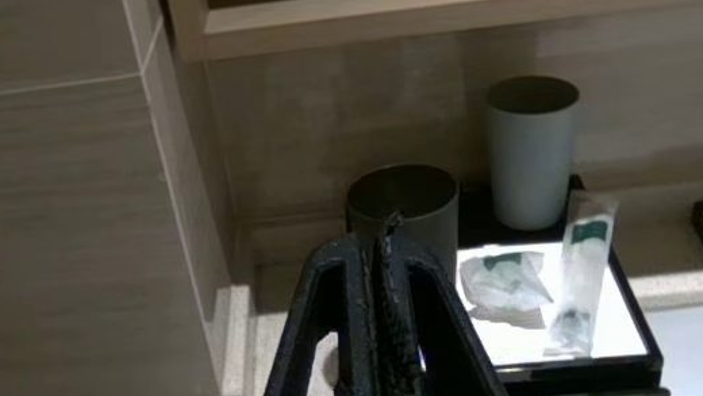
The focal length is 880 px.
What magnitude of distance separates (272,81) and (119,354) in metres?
0.288

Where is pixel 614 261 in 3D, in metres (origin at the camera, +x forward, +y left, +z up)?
(0.699, -0.205, -0.051)

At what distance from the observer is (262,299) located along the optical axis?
810 millimetres

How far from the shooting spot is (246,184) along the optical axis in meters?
0.824

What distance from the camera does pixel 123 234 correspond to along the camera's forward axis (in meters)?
0.561

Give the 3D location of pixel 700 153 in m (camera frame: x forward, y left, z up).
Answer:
(0.827, -0.317, 0.038)

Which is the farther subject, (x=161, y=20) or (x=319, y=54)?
(x=319, y=54)

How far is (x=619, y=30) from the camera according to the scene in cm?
77.0

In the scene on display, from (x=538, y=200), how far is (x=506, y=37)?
14.4 centimetres

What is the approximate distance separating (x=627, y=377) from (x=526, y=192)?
188 mm

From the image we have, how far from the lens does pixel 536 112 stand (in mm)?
748

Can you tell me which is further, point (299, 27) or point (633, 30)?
point (633, 30)

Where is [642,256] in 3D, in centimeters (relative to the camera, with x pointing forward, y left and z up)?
(81.0, -26.2, -5.4)

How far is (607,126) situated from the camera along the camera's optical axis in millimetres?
810

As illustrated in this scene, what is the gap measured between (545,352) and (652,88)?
302 mm

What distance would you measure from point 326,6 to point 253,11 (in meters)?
0.052

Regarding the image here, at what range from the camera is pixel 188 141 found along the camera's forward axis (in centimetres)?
63.6

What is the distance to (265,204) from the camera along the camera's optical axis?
2.738ft

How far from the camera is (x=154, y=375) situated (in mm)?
625

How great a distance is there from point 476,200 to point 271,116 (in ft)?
0.651
